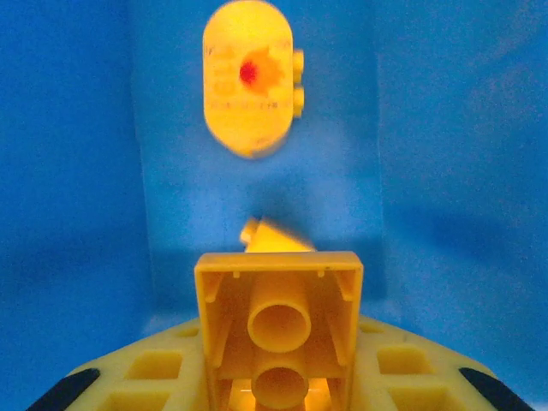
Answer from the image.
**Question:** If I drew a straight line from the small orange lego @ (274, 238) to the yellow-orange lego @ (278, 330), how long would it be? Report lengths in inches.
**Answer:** My estimate is 2.9in.

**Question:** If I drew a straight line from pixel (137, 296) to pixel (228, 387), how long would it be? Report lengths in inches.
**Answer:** My estimate is 3.9in.

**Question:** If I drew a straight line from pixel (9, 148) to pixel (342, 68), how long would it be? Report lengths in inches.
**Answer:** My estimate is 5.7in.

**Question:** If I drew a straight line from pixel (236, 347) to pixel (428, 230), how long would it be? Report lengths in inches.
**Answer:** My estimate is 3.4in.

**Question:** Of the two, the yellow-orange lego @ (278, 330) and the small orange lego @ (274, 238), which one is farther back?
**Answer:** Farther: the small orange lego

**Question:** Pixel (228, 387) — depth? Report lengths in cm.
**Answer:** It's about 7.9cm away.

